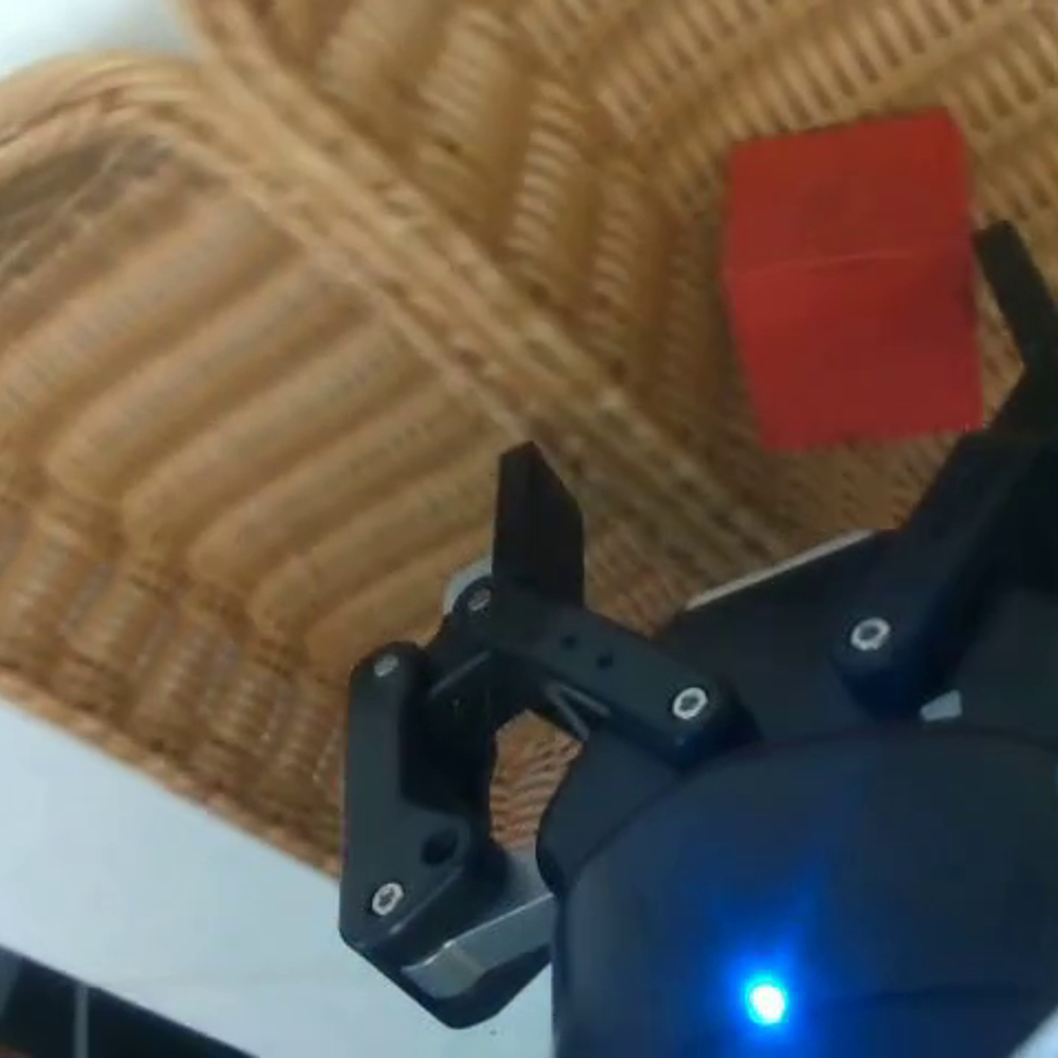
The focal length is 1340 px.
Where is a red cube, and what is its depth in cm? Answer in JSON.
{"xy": [854, 276], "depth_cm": 27.0}
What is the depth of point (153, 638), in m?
0.409
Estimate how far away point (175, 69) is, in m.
0.249
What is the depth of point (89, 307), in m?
0.347
